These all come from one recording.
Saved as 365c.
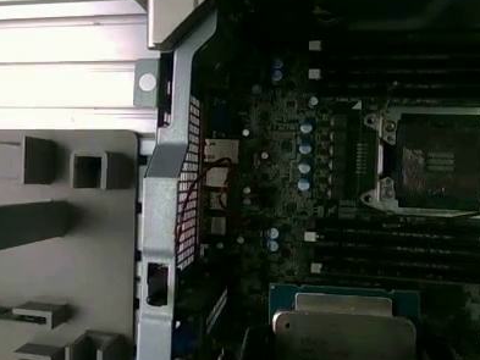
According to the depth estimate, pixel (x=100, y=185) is 0.373 m from the camera.
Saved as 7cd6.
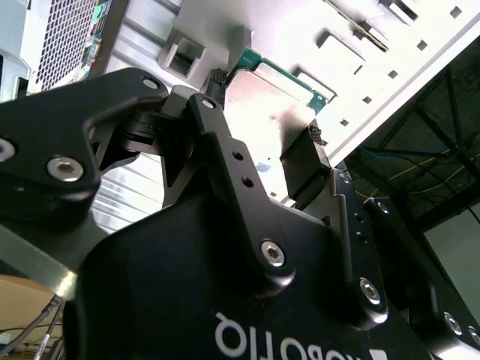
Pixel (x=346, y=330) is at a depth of 0.074 m.
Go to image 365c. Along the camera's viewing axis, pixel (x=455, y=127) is 0.337 m out.
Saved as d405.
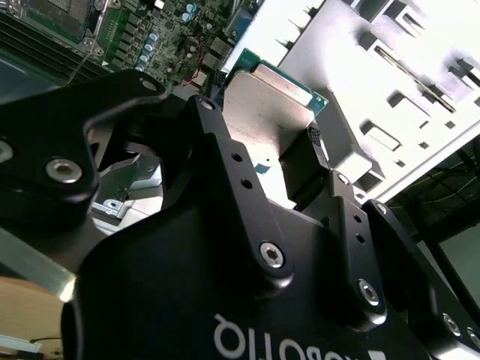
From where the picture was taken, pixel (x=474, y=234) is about 1.294 m away.
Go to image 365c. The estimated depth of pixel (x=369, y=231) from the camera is 0.342 m.
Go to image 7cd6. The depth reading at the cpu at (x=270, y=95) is 0.146 m.
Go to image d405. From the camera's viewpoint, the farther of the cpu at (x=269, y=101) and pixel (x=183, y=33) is pixel (x=183, y=33).
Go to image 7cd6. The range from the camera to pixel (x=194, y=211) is 0.078 m.
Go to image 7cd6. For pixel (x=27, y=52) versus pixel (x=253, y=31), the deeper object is pixel (x=253, y=31).
